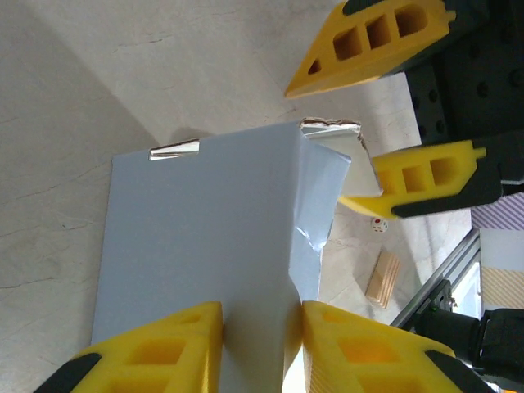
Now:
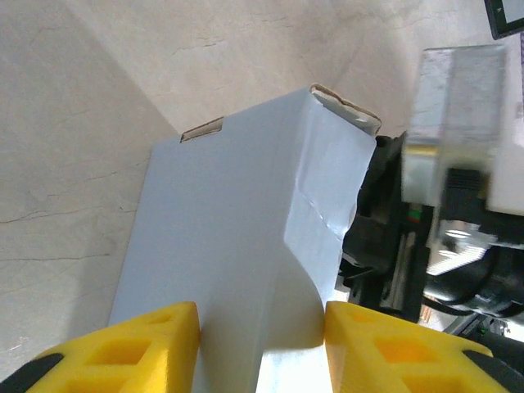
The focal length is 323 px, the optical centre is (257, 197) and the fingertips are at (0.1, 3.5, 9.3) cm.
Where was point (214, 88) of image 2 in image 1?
[162, 88]
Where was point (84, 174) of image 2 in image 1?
[16, 192]
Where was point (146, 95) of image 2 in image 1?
[85, 99]
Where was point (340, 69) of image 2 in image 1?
[295, 63]
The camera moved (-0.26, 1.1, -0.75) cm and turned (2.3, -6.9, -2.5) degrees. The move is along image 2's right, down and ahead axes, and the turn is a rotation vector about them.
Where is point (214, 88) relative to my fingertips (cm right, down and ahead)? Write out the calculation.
Same point in image 1: (162, 88)
Lens distortion: small
Without the rotation = (162, 88) rotated by (-2.3, 6.9, 2.5) degrees = (208, 102)
Parallax in y = 102 − 88 = 14 px
Pixels from centre = 102 − 197 = -95 px
Depth = (focal length × move down − pixels from centre × move ahead) / parallax = (323 × 1.1 − (-95) × (-0.75)) / 14 = (355.3 − 71.25) / 14 = 284.05 / 14 = 20.3 cm
Right of the camera = (x − centre x) × depth / focal length = (214 − 257) × 20.3 / 323 = -2.7 cm
Down from the camera = (y − centre y) × depth / focal length = (88 − 197) × 20.3 / 323 = -6.9 cm
Offset = (right, down, depth) − fingertips = (-2.7, -6.9, 20.3) − (0.1, 3.5, 9.3) = (-2.8, -10.4, 11.0) cm
Would closing now pinch that exact spot? no
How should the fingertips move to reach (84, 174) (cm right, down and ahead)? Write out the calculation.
Same point in image 1: (16, 192)
Lens distortion: small
Without the rotation = (16, 192) rotated by (-2.3, 6.9, 2.5) degrees = (72, 196)
Parallax in y = 196 − 174 = 22 px
Pixels from centre = 196 − 197 = -1 px
Depth = (focal length × move down − pixels from centre × move ahead) / parallax = (323 × 1.1 − (-1) × (-0.75)) / 22 = (355.3 − 0.75) / 22 = 354.55 / 22 = 16.1 cm
Right of the camera = (x − centre x) × depth / focal length = (84 − 257) × 16.1 / 323 = -8.6 cm
Down from the camera = (y − centre y) × depth / focal length = (174 − 197) × 16.1 / 323 = -1.1 cm
Offset = (right, down, depth) − fingertips = (-8.6, -1.1, 16.1) − (0.1, 3.5, 9.3) = (-8.7, -4.6, 6.8) cm
Would closing now pinch that exact spot? no
